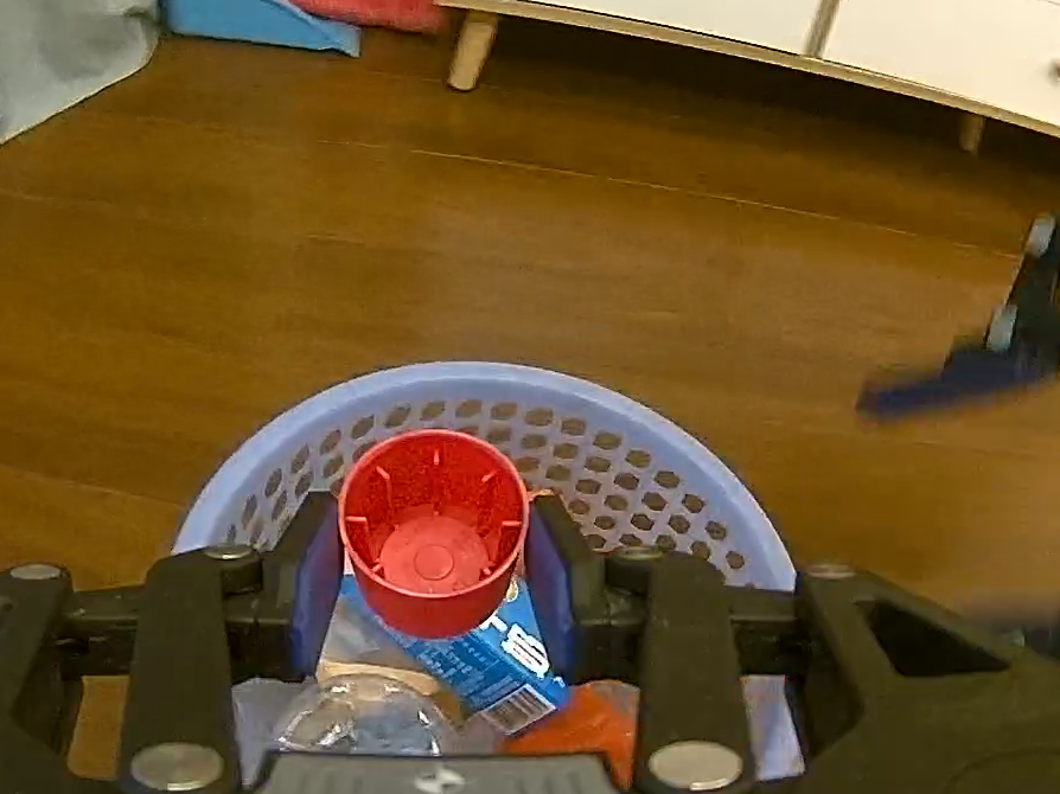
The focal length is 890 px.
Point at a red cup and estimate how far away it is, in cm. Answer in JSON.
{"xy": [430, 506], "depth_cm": 17.2}
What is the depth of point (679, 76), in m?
1.04
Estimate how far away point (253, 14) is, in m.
0.97
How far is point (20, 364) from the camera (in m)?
0.63
